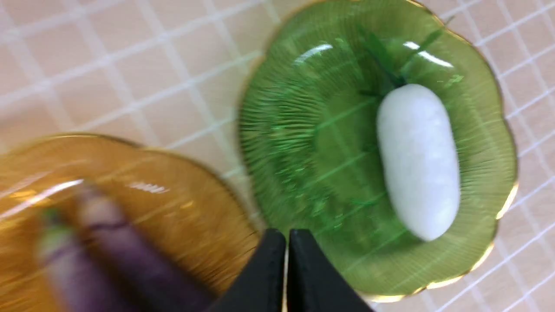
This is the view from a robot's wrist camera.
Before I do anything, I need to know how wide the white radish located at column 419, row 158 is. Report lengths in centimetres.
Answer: approximately 6 centimetres
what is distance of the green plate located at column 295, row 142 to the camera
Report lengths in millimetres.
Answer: approximately 302 millimetres
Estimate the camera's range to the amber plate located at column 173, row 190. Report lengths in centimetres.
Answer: approximately 26 centimetres
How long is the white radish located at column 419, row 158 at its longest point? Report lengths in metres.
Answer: approximately 0.12 metres
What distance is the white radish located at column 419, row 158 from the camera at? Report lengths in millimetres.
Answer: approximately 283 millimetres
